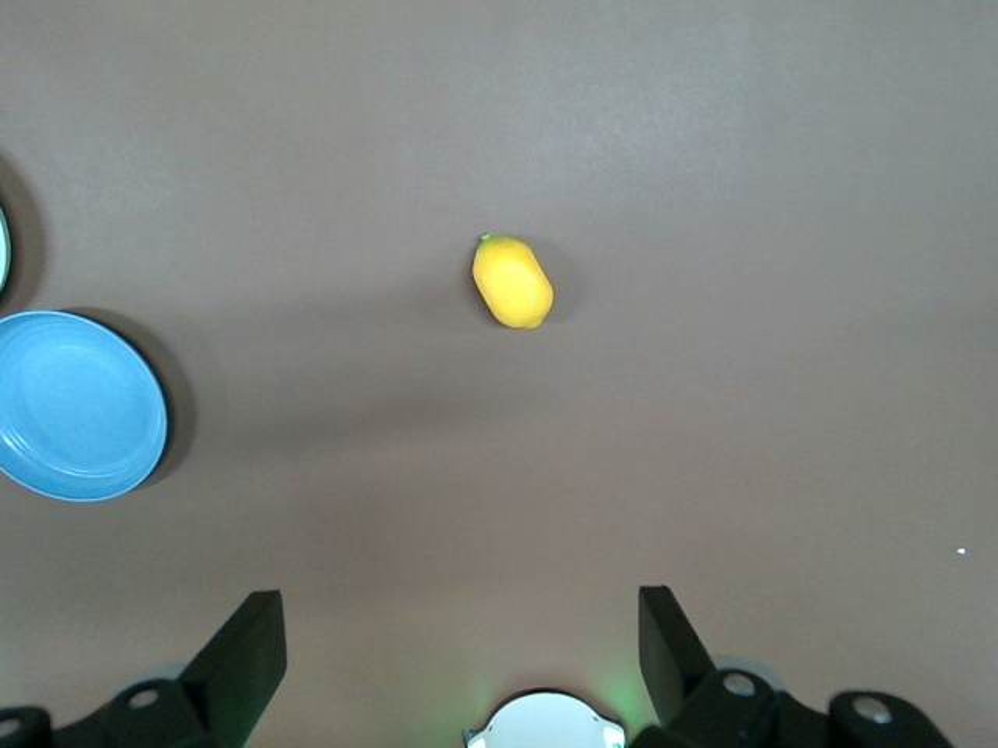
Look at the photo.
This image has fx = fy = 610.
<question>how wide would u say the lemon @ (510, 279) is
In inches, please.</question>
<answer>2.2 in</answer>
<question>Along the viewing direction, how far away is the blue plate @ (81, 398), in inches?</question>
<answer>23.6 in</answer>
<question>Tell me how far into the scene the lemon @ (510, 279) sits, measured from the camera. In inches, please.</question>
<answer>20.0 in</answer>
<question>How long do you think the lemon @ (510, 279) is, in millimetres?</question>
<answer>91 mm</answer>
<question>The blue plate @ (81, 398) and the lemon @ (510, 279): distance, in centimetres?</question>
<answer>45.0 cm</answer>
